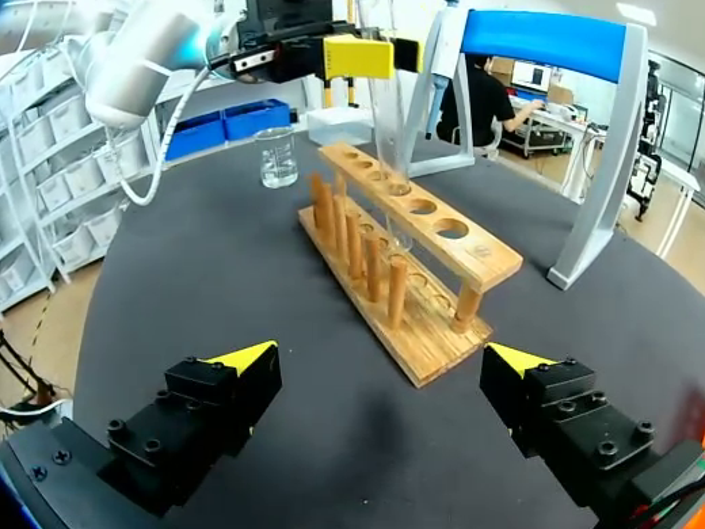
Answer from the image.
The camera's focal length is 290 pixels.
Question: The point at (x=441, y=25) vs the point at (x=411, y=18), which is nearer the lens? Tell me briefly.
Answer: Should be the point at (x=441, y=25).

Question: Which of the point at (x=198, y=323) or the point at (x=364, y=360) is the shorter distance from the camera? Answer in a sentence.
Answer: The point at (x=364, y=360) is closer to the camera.

Question: The point at (x=239, y=270) or the point at (x=186, y=307): which one is nearer the camera? Tell me briefly.
Answer: The point at (x=186, y=307), I think.

Question: Give an estimate of the distance between the point at (x=251, y=60) and the point at (x=364, y=360). (in centimetres) Answer in a sentence.
Answer: The distance is about 22.8 cm.

Question: From the viewpoint of this shot, is the point at (x=251, y=60) under 30 cm away?
Answer: Yes

